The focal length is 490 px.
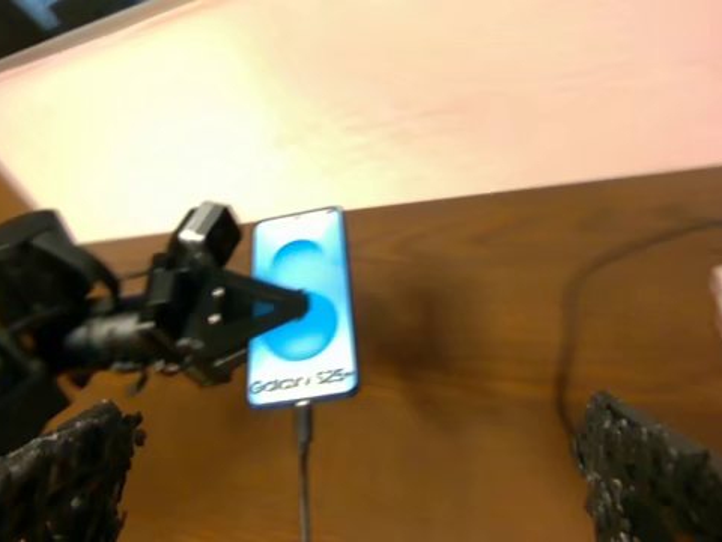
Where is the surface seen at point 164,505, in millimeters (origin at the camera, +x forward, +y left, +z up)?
(513, 211, -251)

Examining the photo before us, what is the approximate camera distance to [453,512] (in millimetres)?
421

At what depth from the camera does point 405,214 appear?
29.57 inches

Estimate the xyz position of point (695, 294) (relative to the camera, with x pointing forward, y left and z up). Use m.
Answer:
(0.500, -0.335, -0.023)

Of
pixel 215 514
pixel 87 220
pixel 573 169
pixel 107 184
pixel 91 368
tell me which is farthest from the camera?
pixel 87 220

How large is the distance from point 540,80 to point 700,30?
162mm

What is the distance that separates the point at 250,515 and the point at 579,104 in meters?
0.601

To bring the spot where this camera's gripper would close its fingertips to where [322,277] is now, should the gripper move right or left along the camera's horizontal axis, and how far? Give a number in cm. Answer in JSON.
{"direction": "left", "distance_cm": 2.4}

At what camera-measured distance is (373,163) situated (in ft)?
2.386

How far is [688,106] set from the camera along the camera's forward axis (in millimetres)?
586

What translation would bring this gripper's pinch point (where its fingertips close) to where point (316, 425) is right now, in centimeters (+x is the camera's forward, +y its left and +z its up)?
(43.3, 4.5, -13.3)

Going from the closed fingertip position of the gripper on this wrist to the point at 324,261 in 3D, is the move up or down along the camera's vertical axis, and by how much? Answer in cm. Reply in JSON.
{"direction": "up", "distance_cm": 4.2}

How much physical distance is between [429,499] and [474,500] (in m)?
0.039

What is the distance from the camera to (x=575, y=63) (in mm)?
578

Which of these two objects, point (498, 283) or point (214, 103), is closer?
point (498, 283)

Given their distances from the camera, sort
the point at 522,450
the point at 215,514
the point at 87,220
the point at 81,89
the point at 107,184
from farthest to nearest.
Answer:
the point at 87,220 > the point at 107,184 > the point at 81,89 > the point at 215,514 > the point at 522,450

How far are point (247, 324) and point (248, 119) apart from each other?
0.475 metres

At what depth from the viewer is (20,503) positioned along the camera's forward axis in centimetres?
6.4

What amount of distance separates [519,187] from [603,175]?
0.108 metres

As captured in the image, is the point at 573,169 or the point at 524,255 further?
the point at 573,169

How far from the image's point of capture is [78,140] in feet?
2.676

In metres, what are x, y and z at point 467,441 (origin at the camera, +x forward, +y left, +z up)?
(0.462, -0.099, -0.160)

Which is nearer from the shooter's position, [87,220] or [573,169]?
[573,169]

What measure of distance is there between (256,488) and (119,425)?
0.457 m

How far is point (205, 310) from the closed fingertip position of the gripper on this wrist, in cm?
25.9

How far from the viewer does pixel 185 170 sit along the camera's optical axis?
31.94 inches

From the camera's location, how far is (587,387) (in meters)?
0.464
